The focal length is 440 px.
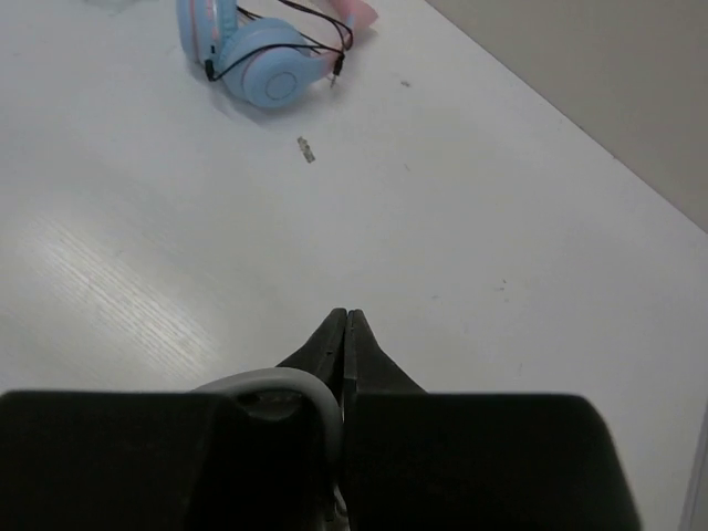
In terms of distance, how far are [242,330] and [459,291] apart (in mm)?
223

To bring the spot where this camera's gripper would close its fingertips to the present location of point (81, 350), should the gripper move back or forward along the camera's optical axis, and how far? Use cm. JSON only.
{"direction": "forward", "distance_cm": 18.9}

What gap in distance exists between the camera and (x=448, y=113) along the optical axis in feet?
1.759

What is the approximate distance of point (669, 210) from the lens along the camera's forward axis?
1.984 feet

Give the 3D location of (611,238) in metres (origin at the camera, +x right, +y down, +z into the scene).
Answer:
(0.317, -0.031, 0.553)

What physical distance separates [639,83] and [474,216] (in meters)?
0.261

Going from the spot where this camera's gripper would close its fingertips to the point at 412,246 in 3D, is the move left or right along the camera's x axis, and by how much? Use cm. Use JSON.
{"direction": "right", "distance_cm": 5.7}

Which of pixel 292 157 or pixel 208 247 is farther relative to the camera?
pixel 292 157

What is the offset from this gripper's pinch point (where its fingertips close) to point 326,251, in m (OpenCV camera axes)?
(-0.030, -0.030, 0.280)

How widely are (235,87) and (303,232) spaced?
0.155m

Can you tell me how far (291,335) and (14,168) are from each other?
0.276 meters

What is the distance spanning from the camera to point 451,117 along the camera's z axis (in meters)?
0.536

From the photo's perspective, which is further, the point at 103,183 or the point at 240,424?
the point at 103,183

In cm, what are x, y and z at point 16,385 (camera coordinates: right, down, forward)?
(-25.8, 9.2, 31.9)

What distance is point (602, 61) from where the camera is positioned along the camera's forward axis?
1.703 ft

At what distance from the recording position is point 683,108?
1.662 feet

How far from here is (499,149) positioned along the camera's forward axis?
21.35 inches

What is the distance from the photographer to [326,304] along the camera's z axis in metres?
0.411

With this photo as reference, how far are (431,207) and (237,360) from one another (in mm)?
259

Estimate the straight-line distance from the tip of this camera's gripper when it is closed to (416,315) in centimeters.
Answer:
29.4

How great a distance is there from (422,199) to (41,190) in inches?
14.16

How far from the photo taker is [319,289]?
0.414 meters

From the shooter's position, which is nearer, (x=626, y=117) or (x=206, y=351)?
(x=206, y=351)

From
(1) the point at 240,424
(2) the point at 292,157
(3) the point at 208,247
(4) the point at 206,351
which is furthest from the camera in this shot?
(2) the point at 292,157

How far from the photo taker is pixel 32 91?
0.391 meters

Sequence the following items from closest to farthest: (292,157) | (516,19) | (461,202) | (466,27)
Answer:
(292,157) < (461,202) < (516,19) < (466,27)

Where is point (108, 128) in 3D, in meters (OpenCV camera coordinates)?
(-0.238, -0.125, 0.402)
